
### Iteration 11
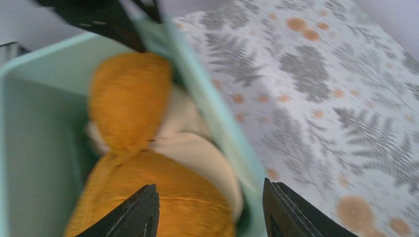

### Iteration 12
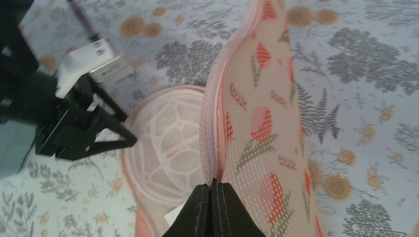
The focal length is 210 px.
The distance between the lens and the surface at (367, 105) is twenty-eight centimetres.
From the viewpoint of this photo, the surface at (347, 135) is twenty-seven centimetres away.
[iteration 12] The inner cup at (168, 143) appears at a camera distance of thirty centimetres.
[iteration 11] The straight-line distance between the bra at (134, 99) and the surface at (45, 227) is sixteen centimetres.
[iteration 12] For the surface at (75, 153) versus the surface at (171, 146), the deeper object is the surface at (171, 146).
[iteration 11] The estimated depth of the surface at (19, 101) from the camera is twenty-five centimetres.
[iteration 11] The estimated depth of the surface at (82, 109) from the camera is thirty-two centimetres.
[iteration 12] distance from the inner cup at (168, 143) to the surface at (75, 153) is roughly eleven centimetres
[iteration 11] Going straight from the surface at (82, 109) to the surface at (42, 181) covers twelve centimetres.
